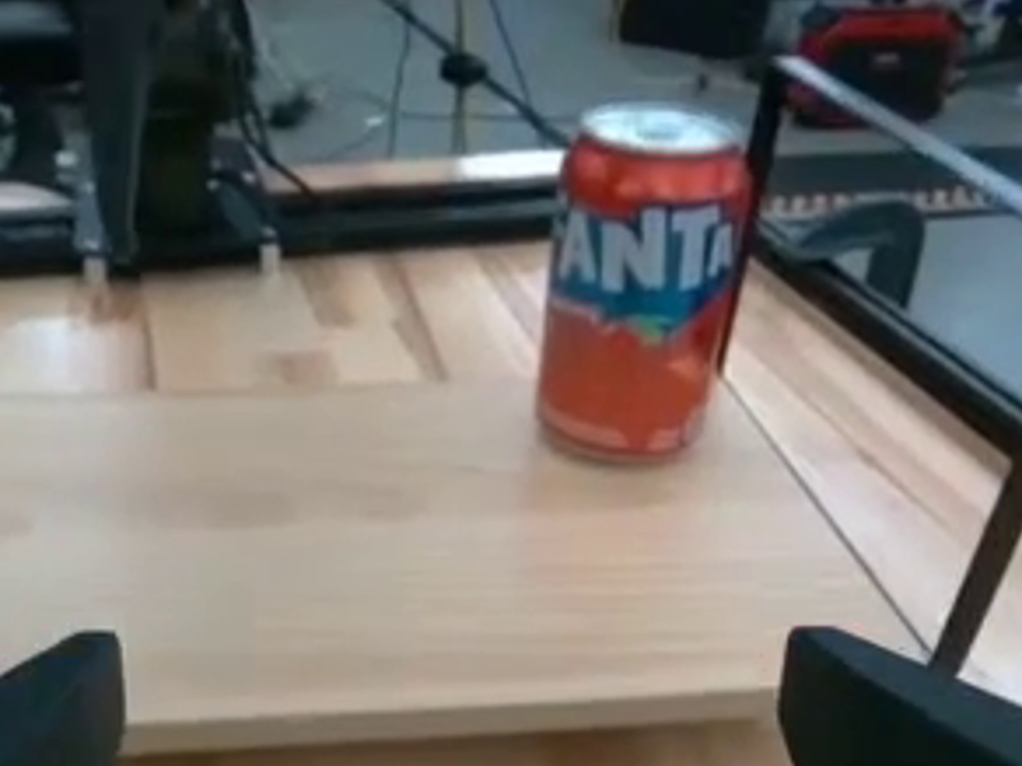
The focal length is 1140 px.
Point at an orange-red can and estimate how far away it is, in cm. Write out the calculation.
Position in the image: (645, 285)
Endpoints: (622, 458), (666, 108)
Span in the image = sqrt((666 - 622)^2 + (458 - 108)^2) = 353 px
Actual span ≈ 12.6 cm
Distance from the camera = focal length * actual span / span in the image = 1140 * 12.6 / 353 = 40.7 cm
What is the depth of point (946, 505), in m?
0.50
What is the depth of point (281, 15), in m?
3.72
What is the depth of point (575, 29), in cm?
453.1
